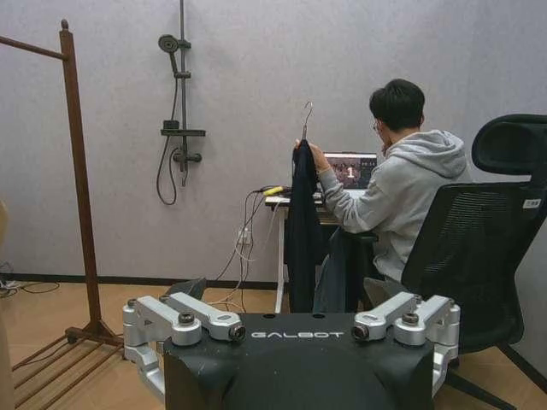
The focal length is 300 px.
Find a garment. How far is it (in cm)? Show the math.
Position in the image: (426, 161)
Edges: (354, 232), (463, 144)
Size in pixels = √((463 - 354)² + (232 - 144)²) = 140 px
Physical size ≈ 49.2 cm
Distance from the camera = focal length × physical size / size in pixels = 300 × 49.2 / 140 = 105.4 cm
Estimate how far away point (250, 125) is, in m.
2.018
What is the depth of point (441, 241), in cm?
92.8
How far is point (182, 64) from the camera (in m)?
1.929
